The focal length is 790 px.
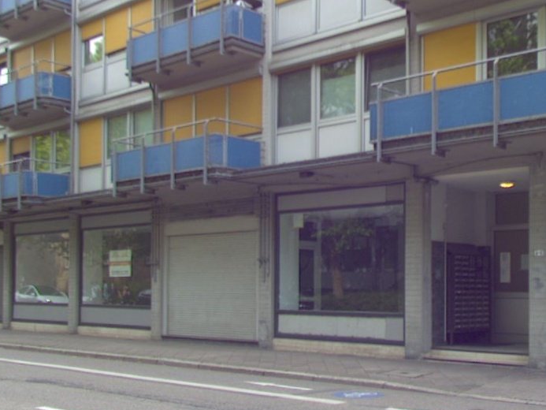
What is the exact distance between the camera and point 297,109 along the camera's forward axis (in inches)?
677

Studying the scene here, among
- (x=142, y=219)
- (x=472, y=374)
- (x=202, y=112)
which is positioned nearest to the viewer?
(x=472, y=374)

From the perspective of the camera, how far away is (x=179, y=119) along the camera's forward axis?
787 inches

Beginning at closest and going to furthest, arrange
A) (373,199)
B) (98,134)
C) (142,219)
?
(373,199), (142,219), (98,134)

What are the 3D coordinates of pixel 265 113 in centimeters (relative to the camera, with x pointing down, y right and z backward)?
(-196, -12, -1766)

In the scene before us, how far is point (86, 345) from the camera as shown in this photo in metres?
20.0

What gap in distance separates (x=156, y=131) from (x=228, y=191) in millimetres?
3283

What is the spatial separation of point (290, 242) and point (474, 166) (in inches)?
206

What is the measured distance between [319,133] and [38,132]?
38.0 feet

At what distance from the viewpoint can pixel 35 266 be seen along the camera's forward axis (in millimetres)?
26360

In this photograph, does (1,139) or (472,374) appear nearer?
(472,374)

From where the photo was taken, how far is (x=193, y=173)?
17.2 metres

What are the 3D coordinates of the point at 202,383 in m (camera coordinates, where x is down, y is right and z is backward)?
(2.84, -1.14, -12.80)

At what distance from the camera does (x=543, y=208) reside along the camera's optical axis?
12687mm

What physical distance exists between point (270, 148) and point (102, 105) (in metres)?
7.02

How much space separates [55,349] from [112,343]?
1.50 metres

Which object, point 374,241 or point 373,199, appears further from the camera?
point 374,241

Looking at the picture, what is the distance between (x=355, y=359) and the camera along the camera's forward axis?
1485 centimetres

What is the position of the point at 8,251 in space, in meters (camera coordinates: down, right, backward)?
(1.46, -8.41, -25.86)

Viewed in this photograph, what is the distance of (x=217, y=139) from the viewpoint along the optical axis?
16743 millimetres

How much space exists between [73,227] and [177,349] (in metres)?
6.56

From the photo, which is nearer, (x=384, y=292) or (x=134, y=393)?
(x=134, y=393)

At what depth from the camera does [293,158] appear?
56.2 feet
